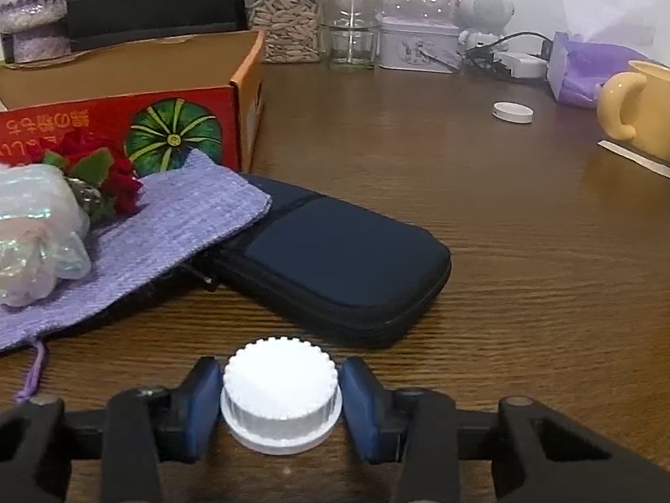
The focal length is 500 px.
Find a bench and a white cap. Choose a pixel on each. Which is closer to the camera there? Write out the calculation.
Bench: at (547, 271), depth ≈ 22.6 cm
White cap: at (281, 400), depth ≈ 13.1 cm
Depths: 13.1 < 22.6
Closer to the camera: white cap
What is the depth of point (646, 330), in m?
0.183
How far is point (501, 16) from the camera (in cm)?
60.6
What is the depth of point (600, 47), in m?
0.456
